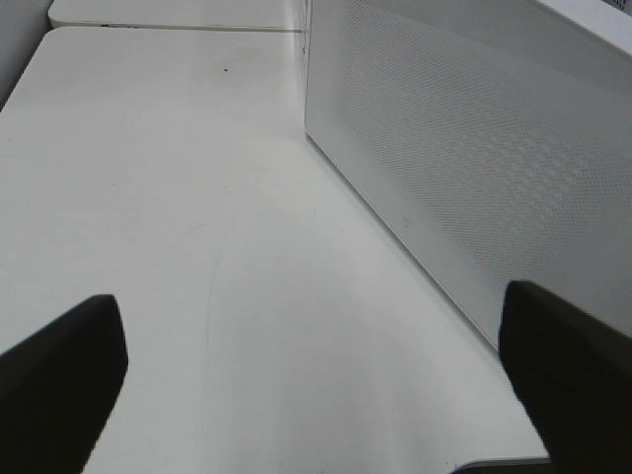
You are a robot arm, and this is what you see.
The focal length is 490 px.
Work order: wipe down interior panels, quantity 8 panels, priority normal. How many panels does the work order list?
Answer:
The work order lists 8 panels.
Now determine: the surface at (x=558, y=301) or the point near (x=464, y=168), which is farther from the camera?
Answer:
Comparing the point near (x=464, y=168) and the surface at (x=558, y=301), the more distant object is the point near (x=464, y=168).
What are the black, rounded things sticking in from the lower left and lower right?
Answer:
They look like the gripper's two fingers.
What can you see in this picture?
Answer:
A smooth, pale, empty surface meets a grey panel with a fine dotted texture on the right, and dark shapes poke in at the lower corners.
please estimate depth for the surface at (x=590, y=296)
Roughly is fine.
Answer:
The distance from the camera to the surface at (x=590, y=296) is 29 centimeters.
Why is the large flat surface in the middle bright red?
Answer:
It isn't red; the surface is a pale grey-white.
Now find how far the surface at (x=558, y=301) is from the point near (x=464, y=168). Roughly is fine.
Answer:
The Euclidean distance from the point near (x=464, y=168) to the surface at (x=558, y=301) measures 25 centimeters.
